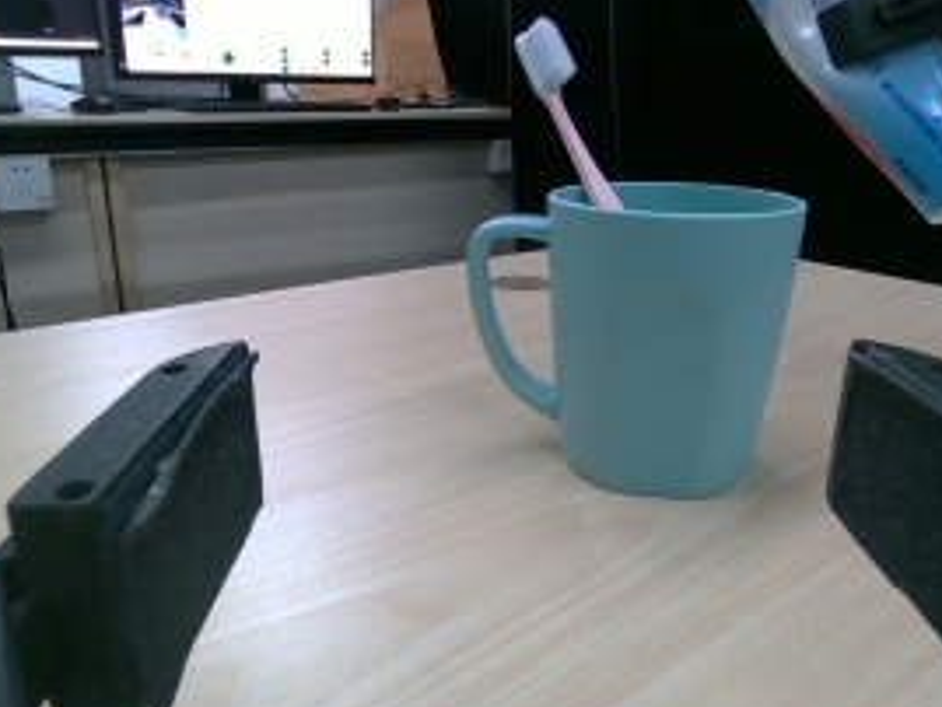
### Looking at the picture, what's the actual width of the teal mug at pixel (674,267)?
4.2 inches

